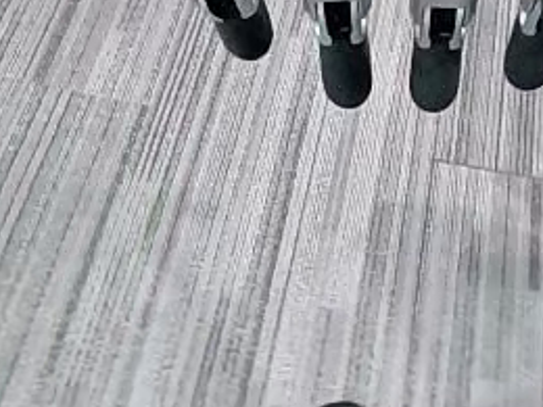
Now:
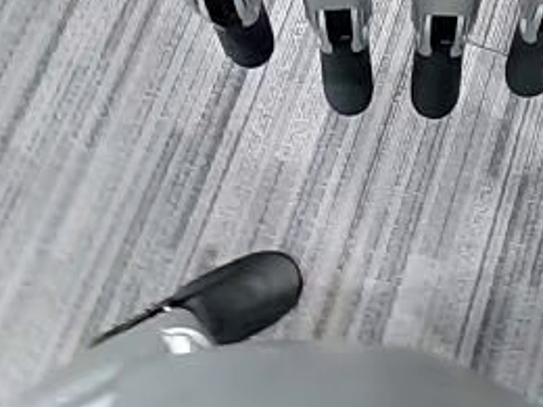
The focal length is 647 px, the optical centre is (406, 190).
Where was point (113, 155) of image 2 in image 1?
[167, 333]
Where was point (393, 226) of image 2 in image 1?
[449, 355]
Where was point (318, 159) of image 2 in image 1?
[364, 301]
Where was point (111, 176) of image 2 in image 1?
[167, 355]
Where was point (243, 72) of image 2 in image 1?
[280, 224]
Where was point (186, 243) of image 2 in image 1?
out of view
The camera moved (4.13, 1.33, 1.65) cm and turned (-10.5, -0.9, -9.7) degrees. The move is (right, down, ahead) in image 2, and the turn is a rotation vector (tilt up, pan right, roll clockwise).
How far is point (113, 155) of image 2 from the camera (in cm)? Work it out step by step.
Same point in image 1: (167, 333)
Lens distortion: small
Without the rotation = (167, 333) rotated by (10.5, 0.9, 9.7) degrees = (172, 172)
Parallax in x = 172 - 113 = 59 px
Pixels from centre = 172 - 406 = -234 px
Depth = (focal length * move right - pixels from centre * move ahead) / parallax = (647 * 4.13 - (-234) * 1.65) / 59 = (2672.11 - (-386.1)) / 59 = 3058.21 / 59 = 51.8 cm
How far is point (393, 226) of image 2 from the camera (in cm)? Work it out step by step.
Same point in image 1: (449, 355)
Lens distortion: small
Without the rotation = (449, 355) rotated by (10.5, 0.9, 9.7) degrees = (440, 239)
Parallax in x = 440 - 393 = 47 px
Pixels from centre = 440 - 406 = 34 px
Depth = (focal length * move right - pixels from centre * move ahead) / parallax = (647 * 4.13 - 34 * 1.65) / 47 = (2672.11 - 56.1) / 47 = 2616.01 / 47 = 55.7 cm
